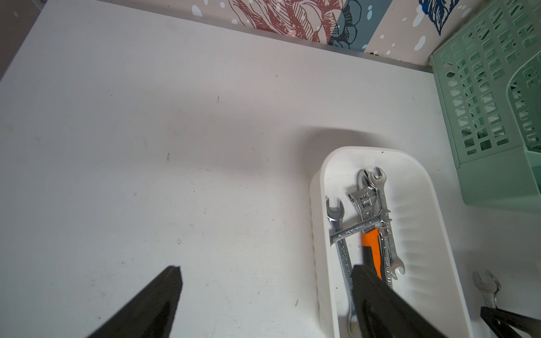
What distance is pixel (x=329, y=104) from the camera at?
approximately 35.7 cm
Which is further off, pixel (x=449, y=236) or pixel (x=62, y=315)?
pixel (x=449, y=236)
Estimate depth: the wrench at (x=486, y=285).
approximately 30.0 cm
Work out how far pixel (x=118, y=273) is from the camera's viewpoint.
approximately 22.7 cm
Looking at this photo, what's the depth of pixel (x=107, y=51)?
approximately 31.4 cm
